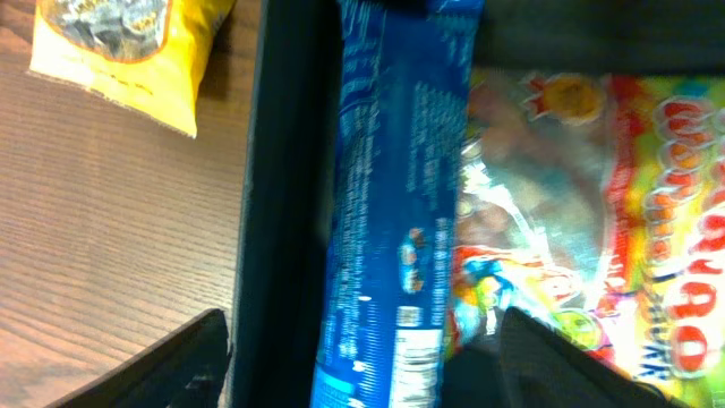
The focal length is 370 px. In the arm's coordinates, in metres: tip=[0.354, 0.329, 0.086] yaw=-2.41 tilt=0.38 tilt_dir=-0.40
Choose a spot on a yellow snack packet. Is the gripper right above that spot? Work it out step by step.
Yellow snack packet: at (127, 47)
Spot straight below the gripper: (388, 261)
Gap right in the picture ≈ -0.119 m
Gap up in the picture ≈ 0.098 m
Picture right, in the arm's axes = (cos(yaw), sin(yaw)) = (cos(-2.41), sin(-2.41)) = (-0.744, -0.668)
Picture up, in the arm's axes = (-sin(yaw), cos(yaw)) = (0.668, -0.744)
Move = gap right × picture right + gap up × picture up = -0.119 × (-0.744, -0.668) + 0.098 × (0.668, -0.744) = (0.154, 0.007) m
Goal = tip + move = (0.354, 0.329) + (0.154, 0.007) = (0.508, 0.336) m
Distance to move = √(0.154² + 0.007²) = 0.154 m
Lined up (within 0.02 m)? 0.154 ≥ 0.02, so no
